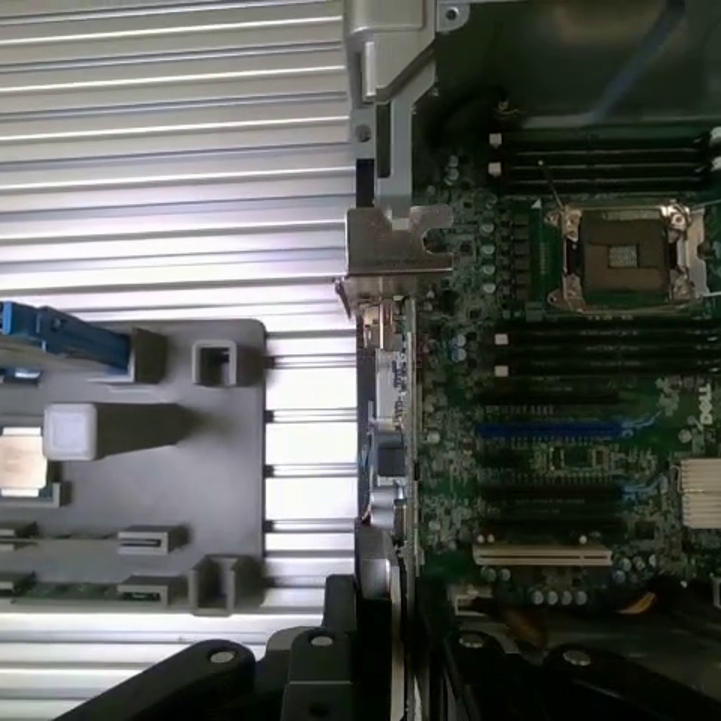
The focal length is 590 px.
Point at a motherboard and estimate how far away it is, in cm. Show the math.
Position in the image: (616, 341)
Endpoints: (616, 129), (616, 601)
Size in the image = 601 - 129 = 472 px
Actual size ~ 31.6 cm
Depth = focal length * actual size / size in the image = 590 * 31.6 / 472 = 39.5 cm
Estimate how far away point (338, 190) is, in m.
0.441
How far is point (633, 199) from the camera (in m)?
0.401
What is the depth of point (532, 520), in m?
0.391
